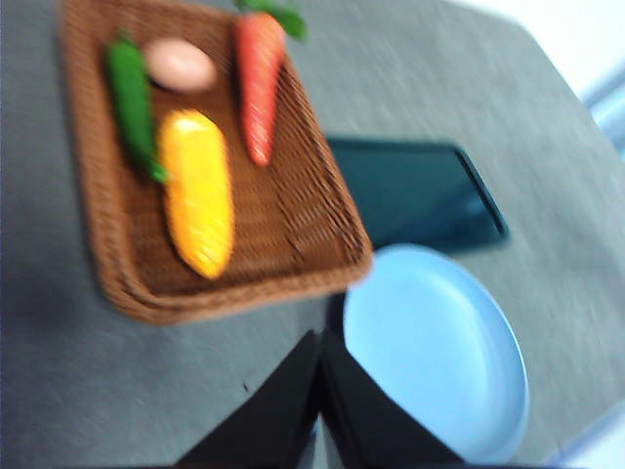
Quick sanity check: is the yellow-orange corn at (198, 191) closer than 150 mm to the end effector tips? Return JSON. -> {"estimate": false}
How far apart are the fingertips and the red-orange carrot at (258, 84) (millimeters)? Return JSON. -> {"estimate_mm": 342}
How far must you still advance to be level with the brown wicker basket at (322, 221) (millimeters)? Return JSON. -> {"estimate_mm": 254}
need to line the fingers up with the green vegetable at (132, 103), which way, left or right? Return JSON. -> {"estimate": "left"}
How far forward must the end effector still travel before its fingertips draw level with the empty blue plate at (435, 347) (millimeters)? Return JSON. -> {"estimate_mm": 252}
Operator question: how far should I jog the arm left/right and up/down to center on the empty blue plate at (435, 347) (millimeters)? Return JSON. Count right and up as positive. -> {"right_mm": 108, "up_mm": -176}
What's the camera depth reading for the green vegetable at (132, 103) (millimeters)? Return JSON. -> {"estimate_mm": 354}
